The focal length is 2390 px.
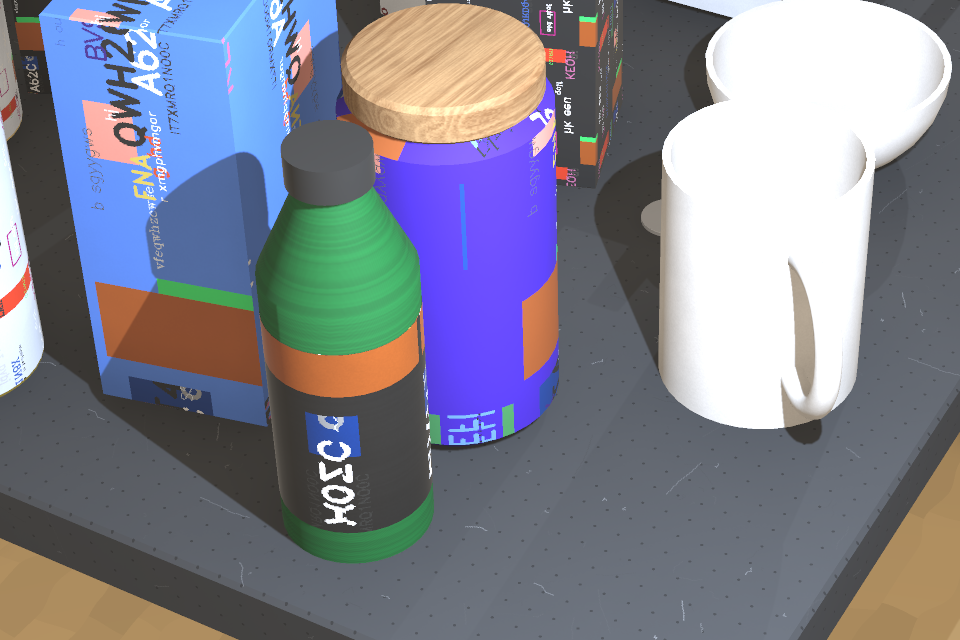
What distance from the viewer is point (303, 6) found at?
866 mm

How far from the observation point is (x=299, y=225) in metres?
0.78

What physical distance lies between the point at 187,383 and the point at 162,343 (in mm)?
20

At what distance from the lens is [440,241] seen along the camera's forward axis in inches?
32.64

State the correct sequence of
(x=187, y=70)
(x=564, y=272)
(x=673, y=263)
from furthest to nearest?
(x=564, y=272) → (x=673, y=263) → (x=187, y=70)

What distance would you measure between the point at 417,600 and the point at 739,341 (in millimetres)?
153

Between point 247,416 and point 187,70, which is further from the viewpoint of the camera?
point 247,416

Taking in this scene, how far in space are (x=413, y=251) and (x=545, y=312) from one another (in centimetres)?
9.0

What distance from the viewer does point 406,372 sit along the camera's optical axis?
0.81 metres

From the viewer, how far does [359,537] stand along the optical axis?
841 millimetres

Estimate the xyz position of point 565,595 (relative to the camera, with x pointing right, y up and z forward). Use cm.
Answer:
(3.0, -9.6, 83.3)

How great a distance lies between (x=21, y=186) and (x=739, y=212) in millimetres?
352

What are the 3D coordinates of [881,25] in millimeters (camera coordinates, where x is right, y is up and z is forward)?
(176, 129, 1049)

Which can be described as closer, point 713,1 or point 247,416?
point 247,416

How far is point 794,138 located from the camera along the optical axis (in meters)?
0.90

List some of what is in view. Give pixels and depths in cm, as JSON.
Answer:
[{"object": "bottle", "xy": [344, 354], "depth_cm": 78.9}, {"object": "mug", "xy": [763, 265], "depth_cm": 85.0}]

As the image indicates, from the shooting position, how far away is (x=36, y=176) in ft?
3.42

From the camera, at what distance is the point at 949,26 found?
3.660ft
